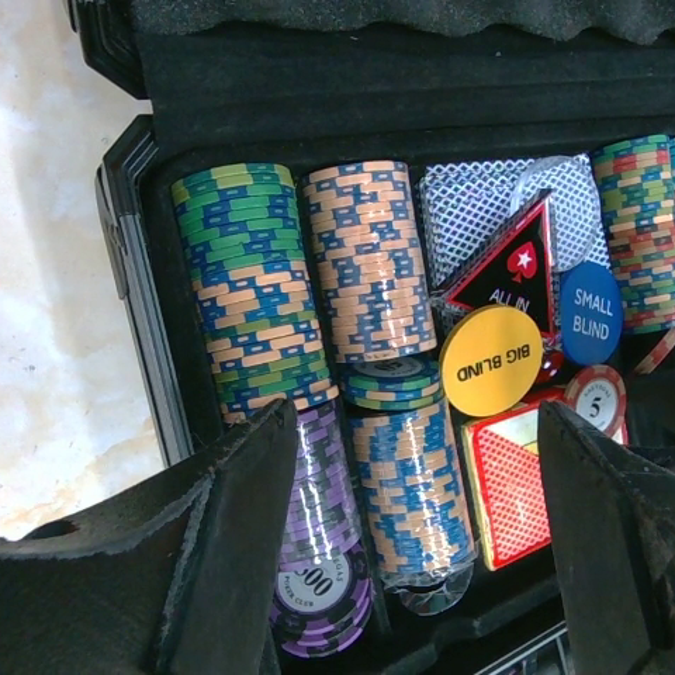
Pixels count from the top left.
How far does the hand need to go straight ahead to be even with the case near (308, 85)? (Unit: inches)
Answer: About 3.6 in
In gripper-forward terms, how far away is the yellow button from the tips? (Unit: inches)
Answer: About 2.8 in
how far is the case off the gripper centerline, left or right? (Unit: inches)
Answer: 1.3 in left
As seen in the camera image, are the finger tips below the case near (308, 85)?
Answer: Yes
